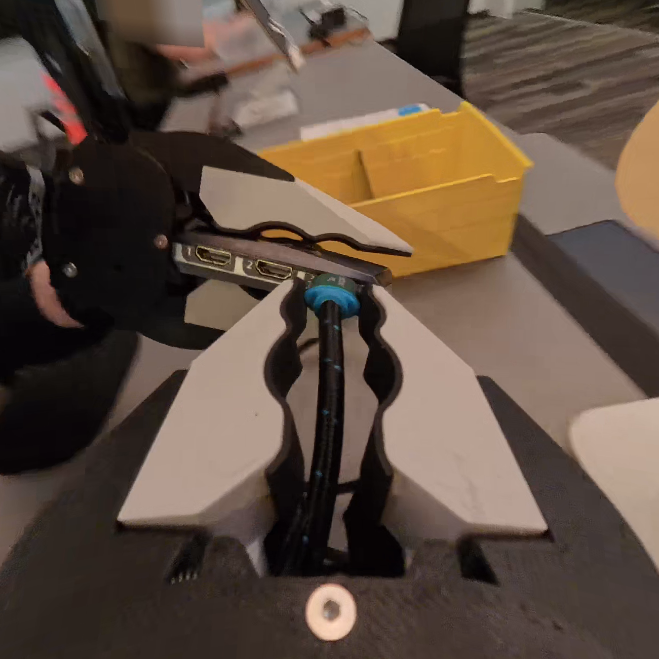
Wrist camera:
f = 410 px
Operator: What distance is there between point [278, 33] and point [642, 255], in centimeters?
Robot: 97.0 cm
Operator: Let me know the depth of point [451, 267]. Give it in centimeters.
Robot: 45.2 cm
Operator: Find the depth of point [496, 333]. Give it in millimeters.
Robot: 371 mm
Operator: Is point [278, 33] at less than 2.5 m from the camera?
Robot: yes
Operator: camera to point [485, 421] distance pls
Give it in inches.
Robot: 3.2 in
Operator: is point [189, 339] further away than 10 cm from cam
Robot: yes
